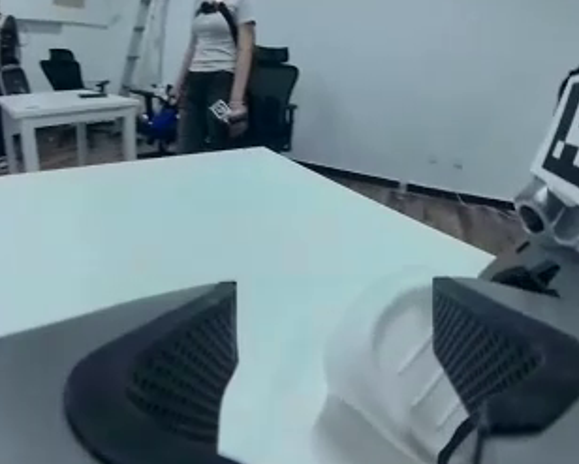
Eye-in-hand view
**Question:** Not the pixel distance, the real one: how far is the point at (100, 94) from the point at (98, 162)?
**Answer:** 1.31 m

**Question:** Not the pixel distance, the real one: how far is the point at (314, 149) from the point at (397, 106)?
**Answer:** 0.92 m

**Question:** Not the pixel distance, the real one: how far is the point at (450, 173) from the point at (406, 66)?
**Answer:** 1.07 m

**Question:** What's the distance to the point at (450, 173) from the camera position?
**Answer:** 2.28 m

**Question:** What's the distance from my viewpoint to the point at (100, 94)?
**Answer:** 1.40 m

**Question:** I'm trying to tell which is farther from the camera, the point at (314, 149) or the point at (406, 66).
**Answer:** the point at (314, 149)

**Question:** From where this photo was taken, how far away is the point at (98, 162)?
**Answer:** 2.49 m

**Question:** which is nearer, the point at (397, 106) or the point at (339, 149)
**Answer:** the point at (397, 106)

